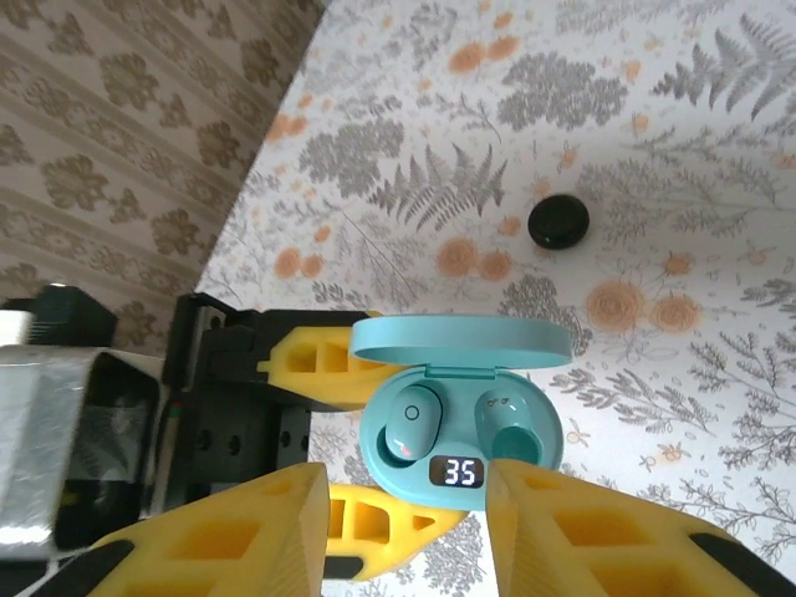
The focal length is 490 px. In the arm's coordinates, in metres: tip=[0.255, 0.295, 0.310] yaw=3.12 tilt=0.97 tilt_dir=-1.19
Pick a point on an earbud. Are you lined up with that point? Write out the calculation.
Earbud: at (416, 411)
Where the gripper would land if lowered vertically: (621, 499)
Gap right in the image: about -0.017 m
Gap up in the image: about 0.023 m
Image right, in the arm's axes = (cos(yaw), sin(yaw)) = (cos(3.12), sin(3.12)) = (-1.000, 0.022)
Image up, in the arm's axes = (-sin(yaw), cos(yaw)) = (-0.022, -1.000)
Move = gap right * image right + gap up * image up = -0.017 * (-1.000, 0.022) + 0.023 * (-0.022, -1.000) = (0.016, -0.023) m
Target = tip + move = (0.255, 0.295) + (0.016, -0.023) = (0.271, 0.272) m
Length of the move = sqrt(0.016^2 + (-0.023)^2) = 0.028 m
Lined up (within 0.02 m)? 0.028 >= 0.02, so no
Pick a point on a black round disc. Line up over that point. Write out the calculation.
Black round disc: at (560, 217)
Where the gripper would land if lowered vertically: (621, 499)
Gap right in the image: about -0.003 m
Gap up in the image: about 0.214 m
Image right, in the arm's axes = (cos(yaw), sin(yaw)) = (cos(3.12), sin(3.12)) = (-1.000, 0.022)
Image up, in the arm's axes = (-sin(yaw), cos(yaw)) = (-0.022, -1.000)
Move = gap right * image right + gap up * image up = -0.003 * (-1.000, 0.022) + 0.214 * (-0.022, -1.000) = (-0.002, -0.214) m
Target = tip + move = (0.255, 0.295) + (-0.002, -0.214) = (0.253, 0.081) m
Length of the move = sqrt((-0.002)^2 + (-0.214)^2) = 0.214 m
Already lined up (within 0.02 m)? 0.214 >= 0.02, so no
